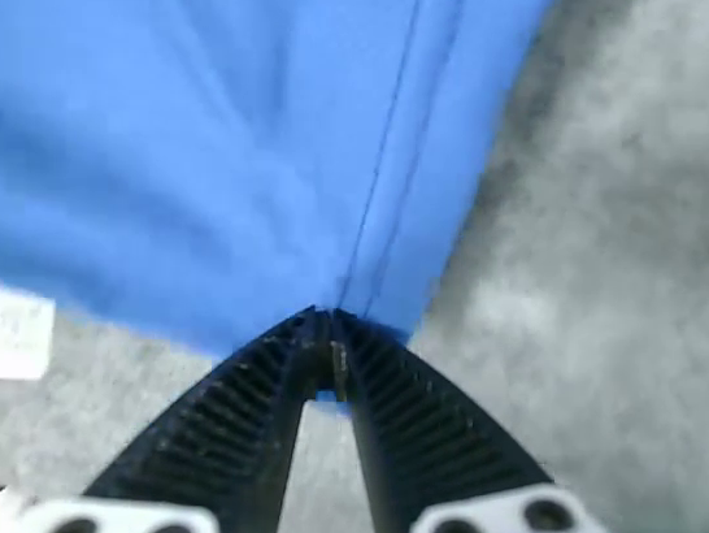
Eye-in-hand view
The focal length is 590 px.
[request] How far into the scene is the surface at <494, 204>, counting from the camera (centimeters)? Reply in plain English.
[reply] The camera is separated from the surface at <494, 204> by 12.2 centimeters.
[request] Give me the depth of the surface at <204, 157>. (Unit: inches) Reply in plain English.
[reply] From where the picture was taken, the surface at <204, 157> is about 5.1 inches away.
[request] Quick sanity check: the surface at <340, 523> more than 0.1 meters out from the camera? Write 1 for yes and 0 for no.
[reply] 1
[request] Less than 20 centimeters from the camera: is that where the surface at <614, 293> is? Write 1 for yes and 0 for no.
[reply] 1
